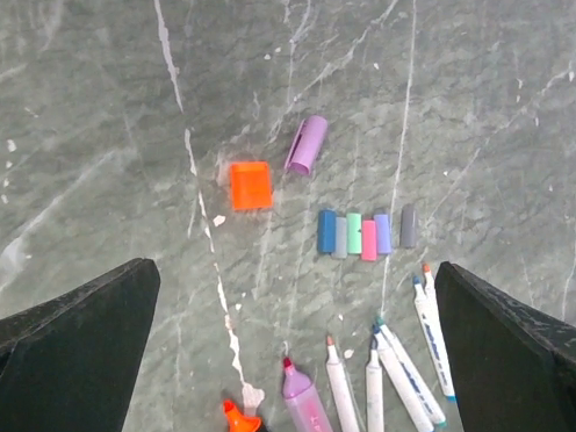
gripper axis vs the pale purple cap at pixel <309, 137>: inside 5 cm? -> No.
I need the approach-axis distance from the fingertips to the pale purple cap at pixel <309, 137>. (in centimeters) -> 18
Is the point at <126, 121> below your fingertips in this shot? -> No.
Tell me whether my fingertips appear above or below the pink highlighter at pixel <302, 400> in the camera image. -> Above.
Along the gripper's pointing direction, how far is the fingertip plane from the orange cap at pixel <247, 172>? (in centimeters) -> 15
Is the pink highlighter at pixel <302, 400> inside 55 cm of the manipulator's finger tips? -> Yes.
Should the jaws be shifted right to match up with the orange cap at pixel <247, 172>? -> No.
